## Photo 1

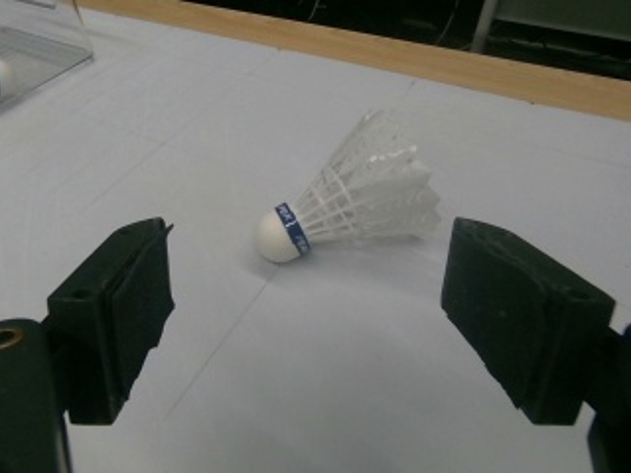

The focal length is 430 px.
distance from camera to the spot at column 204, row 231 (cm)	22.1
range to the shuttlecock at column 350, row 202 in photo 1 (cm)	18.8
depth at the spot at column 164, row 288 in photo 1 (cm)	9.3
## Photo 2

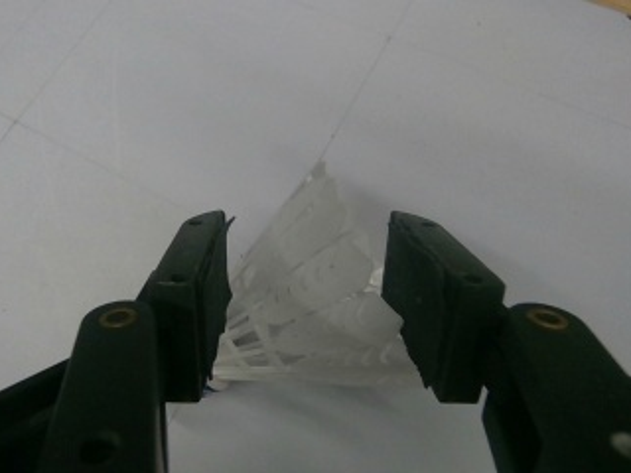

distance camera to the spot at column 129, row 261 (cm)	14.8
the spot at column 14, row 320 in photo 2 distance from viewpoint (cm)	14.1
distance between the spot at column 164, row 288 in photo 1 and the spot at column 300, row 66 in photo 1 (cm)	28.6
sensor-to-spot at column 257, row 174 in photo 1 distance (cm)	25.1
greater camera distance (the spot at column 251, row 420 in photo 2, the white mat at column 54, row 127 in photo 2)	white mat at column 54, row 127 in photo 2
